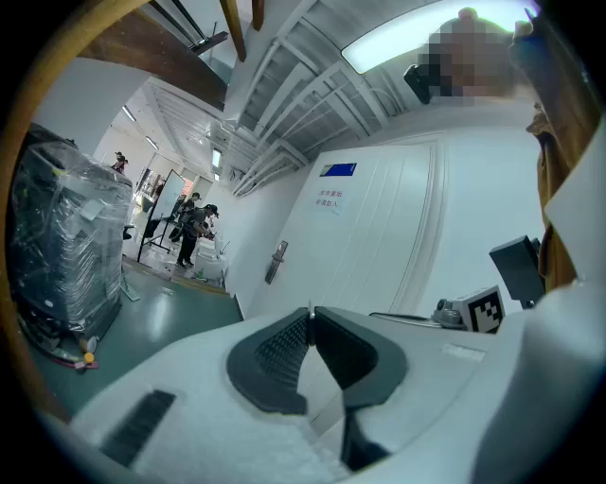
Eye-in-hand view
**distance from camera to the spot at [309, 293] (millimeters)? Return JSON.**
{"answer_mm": 806}

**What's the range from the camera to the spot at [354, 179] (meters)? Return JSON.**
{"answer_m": 0.867}

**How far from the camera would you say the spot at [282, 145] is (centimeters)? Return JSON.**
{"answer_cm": 154.3}

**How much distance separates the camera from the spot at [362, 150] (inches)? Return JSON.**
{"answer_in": 35.6}

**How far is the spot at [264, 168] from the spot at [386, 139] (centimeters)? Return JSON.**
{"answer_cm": 195.3}

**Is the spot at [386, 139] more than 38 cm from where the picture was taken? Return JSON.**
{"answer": true}

